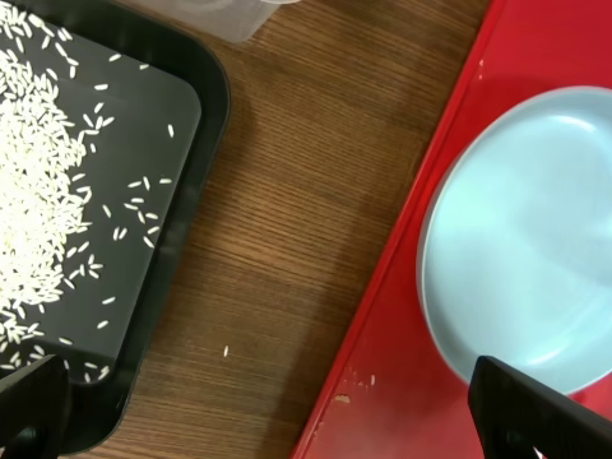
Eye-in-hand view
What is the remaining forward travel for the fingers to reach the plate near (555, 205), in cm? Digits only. 16.0
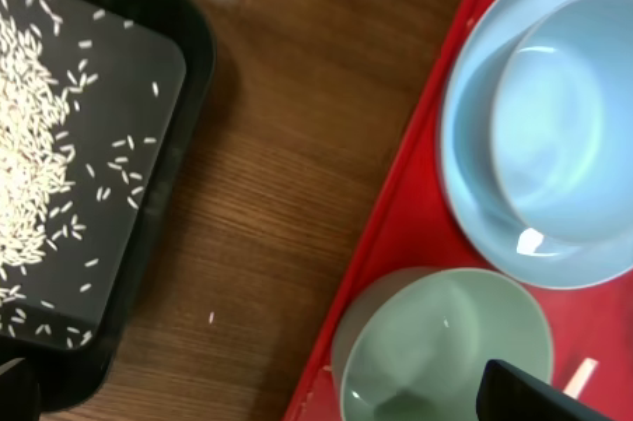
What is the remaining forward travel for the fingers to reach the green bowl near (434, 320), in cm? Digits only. 14.6
